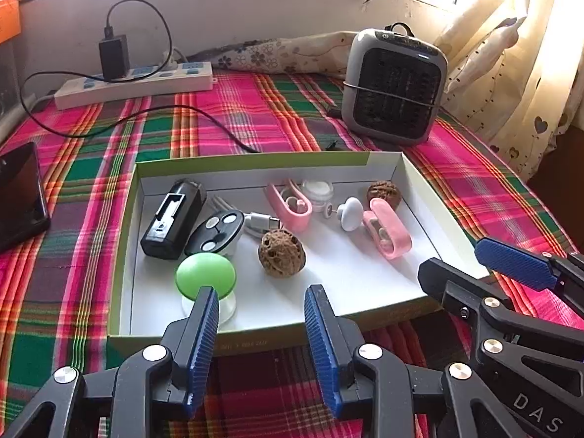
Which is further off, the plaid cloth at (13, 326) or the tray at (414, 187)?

the tray

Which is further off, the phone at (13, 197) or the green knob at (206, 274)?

the phone

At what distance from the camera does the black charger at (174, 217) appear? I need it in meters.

approx. 0.204 meters

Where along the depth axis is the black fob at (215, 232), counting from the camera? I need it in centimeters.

approx. 20.3 centimeters

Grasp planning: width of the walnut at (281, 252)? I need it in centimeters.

approx. 2.8 centimeters

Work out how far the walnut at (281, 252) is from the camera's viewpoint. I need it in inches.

approx. 7.3 inches

